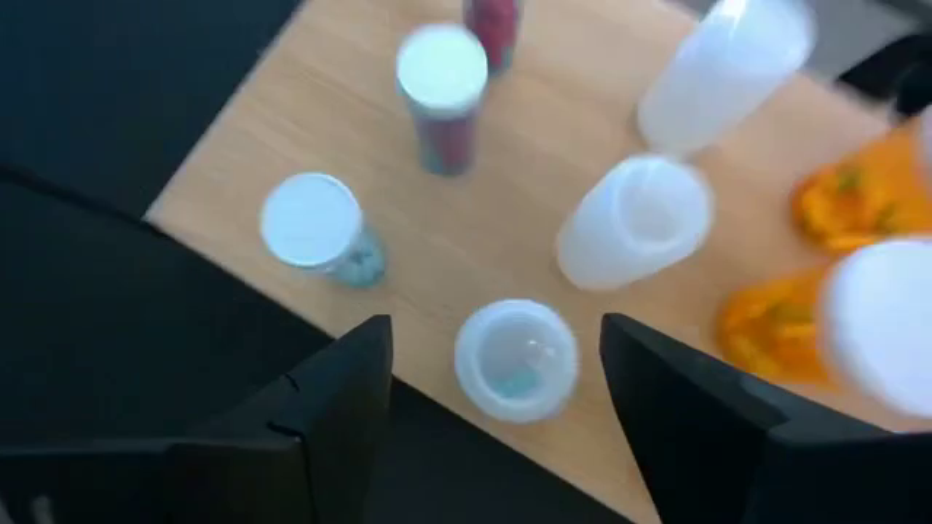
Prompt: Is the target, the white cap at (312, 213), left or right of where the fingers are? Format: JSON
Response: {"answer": "left"}

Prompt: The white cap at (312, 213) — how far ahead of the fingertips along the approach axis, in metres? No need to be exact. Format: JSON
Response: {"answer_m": 0.03}

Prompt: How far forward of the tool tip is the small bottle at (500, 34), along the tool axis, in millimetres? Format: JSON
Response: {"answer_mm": 102}

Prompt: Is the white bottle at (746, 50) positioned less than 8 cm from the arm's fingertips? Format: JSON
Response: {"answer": false}

